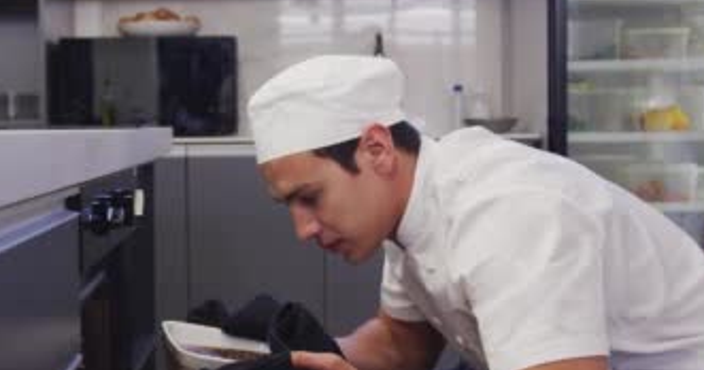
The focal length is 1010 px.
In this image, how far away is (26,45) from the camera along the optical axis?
12.9 ft

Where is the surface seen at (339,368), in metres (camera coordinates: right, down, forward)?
(-0.02, 0.23, 1.25)

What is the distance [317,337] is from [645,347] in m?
0.48

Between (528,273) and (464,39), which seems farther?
(464,39)

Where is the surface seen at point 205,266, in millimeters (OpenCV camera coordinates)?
(-507, 283, 3453)

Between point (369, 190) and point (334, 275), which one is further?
point (334, 275)

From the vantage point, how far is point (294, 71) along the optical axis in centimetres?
150

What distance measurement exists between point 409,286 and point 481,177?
0.37 metres

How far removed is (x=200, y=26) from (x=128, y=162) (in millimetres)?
2669

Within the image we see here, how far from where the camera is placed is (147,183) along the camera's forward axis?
1.92 m

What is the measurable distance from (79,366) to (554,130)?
2.65 m

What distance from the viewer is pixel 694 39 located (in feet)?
12.5

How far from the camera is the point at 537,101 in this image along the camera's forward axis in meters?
3.70

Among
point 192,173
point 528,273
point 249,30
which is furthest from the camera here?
point 249,30

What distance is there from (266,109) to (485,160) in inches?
12.7

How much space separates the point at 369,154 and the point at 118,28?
8.63 ft

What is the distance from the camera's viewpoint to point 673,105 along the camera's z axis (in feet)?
12.5

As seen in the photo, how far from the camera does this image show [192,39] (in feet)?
12.0

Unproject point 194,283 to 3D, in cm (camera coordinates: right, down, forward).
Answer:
(-55, 34, 346)

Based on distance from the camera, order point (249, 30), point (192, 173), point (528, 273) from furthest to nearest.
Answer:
1. point (249, 30)
2. point (192, 173)
3. point (528, 273)

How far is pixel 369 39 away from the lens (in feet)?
13.6

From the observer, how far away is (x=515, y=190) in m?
1.34

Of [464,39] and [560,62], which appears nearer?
[560,62]
